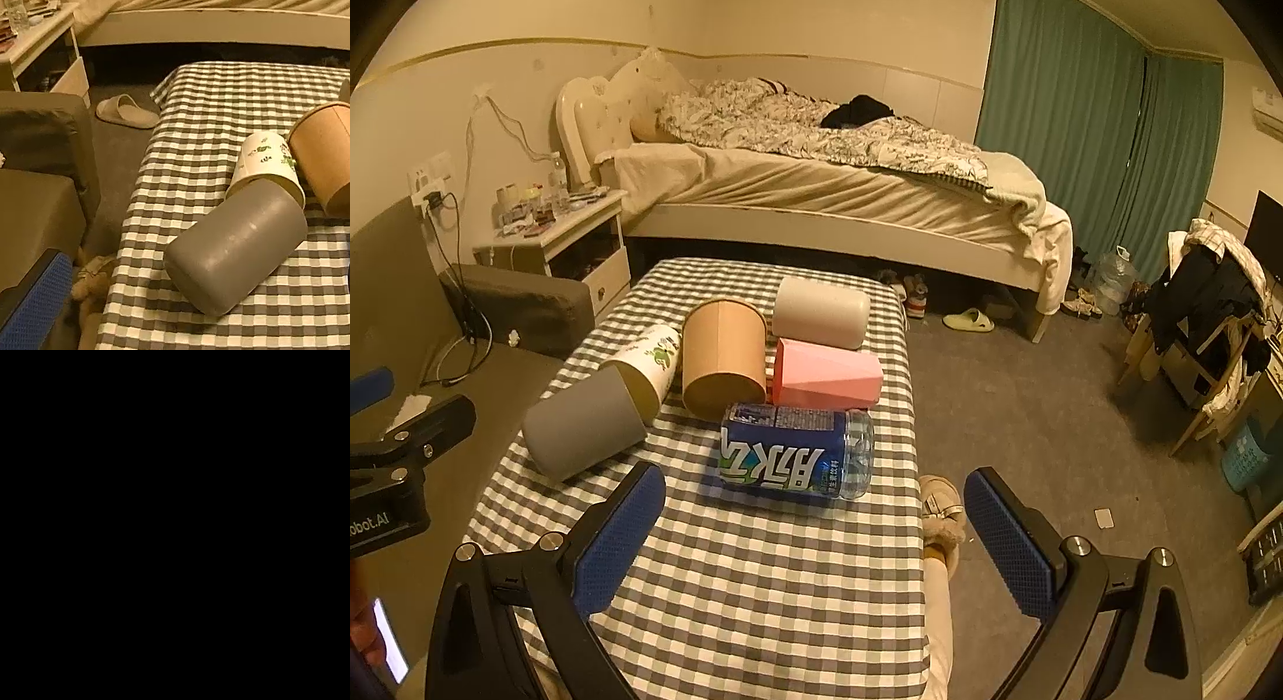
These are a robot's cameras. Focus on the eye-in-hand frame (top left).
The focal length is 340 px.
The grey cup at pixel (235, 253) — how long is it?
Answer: 110 millimetres.
